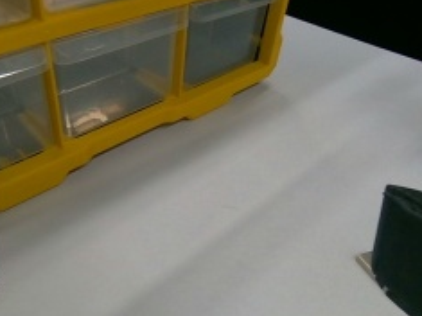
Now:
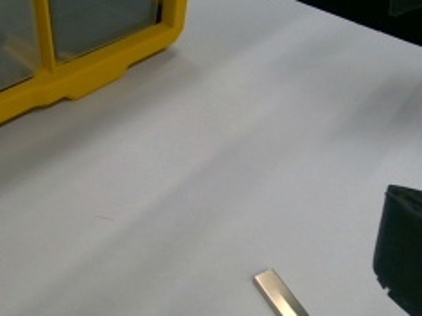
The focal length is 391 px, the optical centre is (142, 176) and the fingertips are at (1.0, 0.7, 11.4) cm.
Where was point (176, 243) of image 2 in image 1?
[290, 228]
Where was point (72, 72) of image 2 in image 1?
[193, 97]
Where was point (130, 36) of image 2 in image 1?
[233, 71]
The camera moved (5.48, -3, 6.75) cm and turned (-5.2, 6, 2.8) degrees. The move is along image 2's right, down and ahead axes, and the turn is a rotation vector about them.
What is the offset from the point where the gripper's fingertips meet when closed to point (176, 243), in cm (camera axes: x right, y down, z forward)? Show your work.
In image 1: (290, 228)
Lens distortion: small
With the camera's turn undone = (290, 228) rotated by (5.2, -6, -2.8) degrees = (245, 185)
Shift in x = 245 - 176 = 69 px
Pixels from centre = 245 - 142 = 103 px
Depth = (focal length * move right - pixels from centre * move ahead) / shift = (391 * 5.48 - 103 * 6.75) / 69 = (2142.68 - 695.25) / 69 = 1447.43 / 69 = 21.0 cm
Right of the camera = (x - centre x) * depth / focal length = (176 - 142) * 21.0 / 391 = 1.8 cm
Down from the camera = (y - centre y) * depth / focal length = (243 - 176) * 21.0 / 391 = 3.6 cm
Offset = (right, down, depth) - fingertips = (1.8, 3.6, 21.0) - (1.0, 0.7, 11.4) = (0.8, 2.9, 9.6) cm
Is that point where the fingertips would close? no
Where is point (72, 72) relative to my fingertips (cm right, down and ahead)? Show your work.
In image 1: (193, 97)
Lens distortion: small
With the camera's turn undone = (193, 97) rotated by (5.2, -6, -2.8) degrees = (148, 59)
Shift in x = 148 - 72 = 76 px
Pixels from centre = 148 - 142 = 6 px
Depth = (focal length * move right - pixels from centre * move ahead) / shift = (391 * 5.48 - 6 * 6.75) / 76 = (2142.68 - 40.5) / 76 = 2102.18 / 76 = 27.7 cm
Right of the camera = (x - centre x) * depth / focal length = (72 - 142) * 27.7 / 391 = -5.0 cm
Down from the camera = (y - centre y) * depth / focal length = (72 - 176) * 27.7 / 391 = -7.4 cm
Offset = (right, down, depth) - fingertips = (-5.0, -7.4, 27.7) - (1.0, 0.7, 11.4) = (-6.0, -8.1, 16.3) cm
Is that point where the fingertips would close? no
